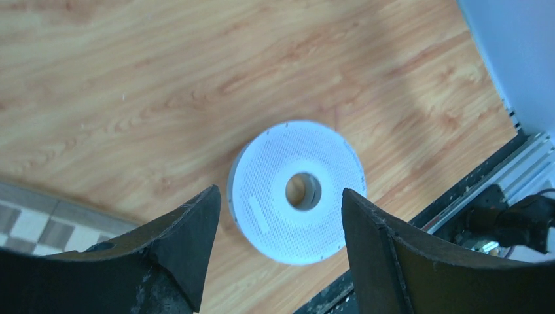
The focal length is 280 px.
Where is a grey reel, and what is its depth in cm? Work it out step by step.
Position in the image: (324, 160)
Opposite edges: (266, 256), (323, 125)
Size in pixels = sqrt((323 - 266)**2 + (256 - 125)**2) = 143 px
Actual size ~ 19.8 cm
Distance from the camera = focal length * actual size / size in pixels = 280 * 19.8 / 143 = 38.8 cm
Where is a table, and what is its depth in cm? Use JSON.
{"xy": [163, 78], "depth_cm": 41.4}
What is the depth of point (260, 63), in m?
0.46
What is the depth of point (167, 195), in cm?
40.3
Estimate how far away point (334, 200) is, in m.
0.41
